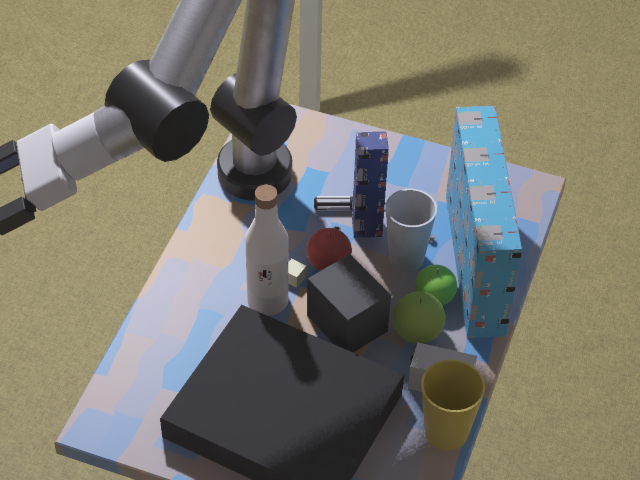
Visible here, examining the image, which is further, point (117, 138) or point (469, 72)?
point (469, 72)

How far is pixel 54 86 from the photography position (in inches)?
148.77

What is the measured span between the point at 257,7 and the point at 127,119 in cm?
34.3

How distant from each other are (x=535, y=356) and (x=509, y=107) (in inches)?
30.24

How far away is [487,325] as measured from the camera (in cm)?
212.6

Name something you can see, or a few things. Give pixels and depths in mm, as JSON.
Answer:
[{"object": "cup", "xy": [450, 393], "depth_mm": 2027}]

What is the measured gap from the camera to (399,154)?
7.812 ft

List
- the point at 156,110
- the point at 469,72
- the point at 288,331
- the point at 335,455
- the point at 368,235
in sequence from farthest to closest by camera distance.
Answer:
the point at 469,72
the point at 368,235
the point at 288,331
the point at 335,455
the point at 156,110

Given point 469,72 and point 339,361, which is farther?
point 469,72

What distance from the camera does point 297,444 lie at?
1.97 meters

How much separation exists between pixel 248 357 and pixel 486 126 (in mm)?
476

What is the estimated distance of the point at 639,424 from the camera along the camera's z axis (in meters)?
3.15

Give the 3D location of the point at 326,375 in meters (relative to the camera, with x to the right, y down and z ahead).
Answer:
(0.009, 0.184, 2.043)

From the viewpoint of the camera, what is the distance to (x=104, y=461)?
2.01 metres

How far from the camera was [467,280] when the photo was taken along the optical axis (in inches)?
83.47

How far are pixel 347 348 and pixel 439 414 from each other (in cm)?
21.2

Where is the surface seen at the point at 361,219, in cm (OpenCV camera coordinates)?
(6.2, -3.1, 223.5)

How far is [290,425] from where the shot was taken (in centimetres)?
199.0
